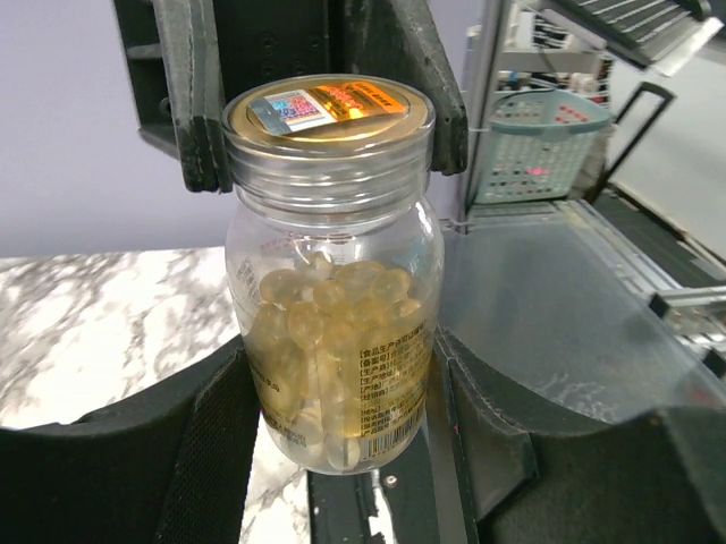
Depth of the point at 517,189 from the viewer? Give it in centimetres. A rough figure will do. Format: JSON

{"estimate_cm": 87}

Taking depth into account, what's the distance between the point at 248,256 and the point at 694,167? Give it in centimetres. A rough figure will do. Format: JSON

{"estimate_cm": 277}

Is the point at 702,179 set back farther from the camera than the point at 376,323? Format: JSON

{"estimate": true}

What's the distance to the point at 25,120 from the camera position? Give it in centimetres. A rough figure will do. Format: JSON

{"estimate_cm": 62}

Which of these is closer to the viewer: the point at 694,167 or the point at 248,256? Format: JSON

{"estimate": "point at 248,256"}

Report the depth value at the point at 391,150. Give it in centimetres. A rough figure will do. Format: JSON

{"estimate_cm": 7}

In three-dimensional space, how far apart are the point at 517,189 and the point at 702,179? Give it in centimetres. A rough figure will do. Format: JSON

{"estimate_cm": 193}

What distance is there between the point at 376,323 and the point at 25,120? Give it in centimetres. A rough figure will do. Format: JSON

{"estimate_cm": 75}

